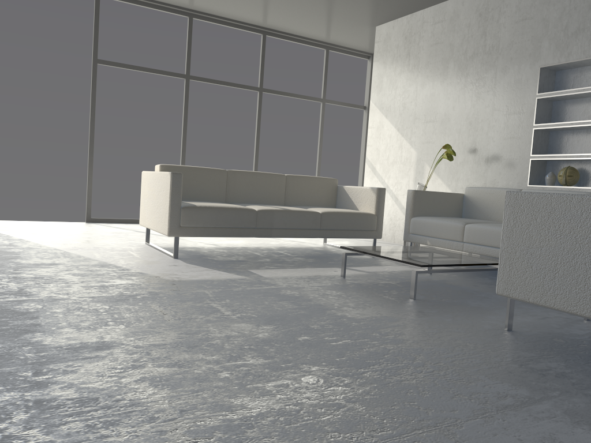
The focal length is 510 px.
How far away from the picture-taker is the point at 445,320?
229cm

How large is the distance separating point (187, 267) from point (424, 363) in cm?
187

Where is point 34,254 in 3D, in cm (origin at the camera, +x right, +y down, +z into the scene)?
(-168, 21, 328)

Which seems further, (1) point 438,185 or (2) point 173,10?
(2) point 173,10

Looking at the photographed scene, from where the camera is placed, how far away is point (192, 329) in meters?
1.89

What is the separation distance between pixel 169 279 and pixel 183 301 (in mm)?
511

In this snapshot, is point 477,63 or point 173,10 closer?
point 477,63

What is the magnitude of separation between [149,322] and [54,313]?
379mm

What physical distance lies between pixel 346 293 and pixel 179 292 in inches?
34.4

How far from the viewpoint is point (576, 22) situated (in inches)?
156

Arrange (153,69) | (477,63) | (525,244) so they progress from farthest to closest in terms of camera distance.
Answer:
(153,69), (477,63), (525,244)

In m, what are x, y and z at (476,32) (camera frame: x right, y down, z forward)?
(1.69, -1.77, 4.78)

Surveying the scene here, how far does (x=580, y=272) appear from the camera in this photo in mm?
1844

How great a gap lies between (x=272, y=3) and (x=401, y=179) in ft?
7.74

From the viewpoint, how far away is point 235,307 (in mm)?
2258

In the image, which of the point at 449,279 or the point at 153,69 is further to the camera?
the point at 153,69

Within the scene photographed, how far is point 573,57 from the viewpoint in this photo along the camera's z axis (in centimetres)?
397

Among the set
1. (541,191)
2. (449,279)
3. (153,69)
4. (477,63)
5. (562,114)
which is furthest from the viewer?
(153,69)

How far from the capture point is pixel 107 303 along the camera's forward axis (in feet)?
7.16

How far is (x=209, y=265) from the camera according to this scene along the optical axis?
335 cm

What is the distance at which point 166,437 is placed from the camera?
109cm

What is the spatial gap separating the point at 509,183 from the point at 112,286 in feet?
11.2

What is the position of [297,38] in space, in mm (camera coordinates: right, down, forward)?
(26, -2386, 6685)
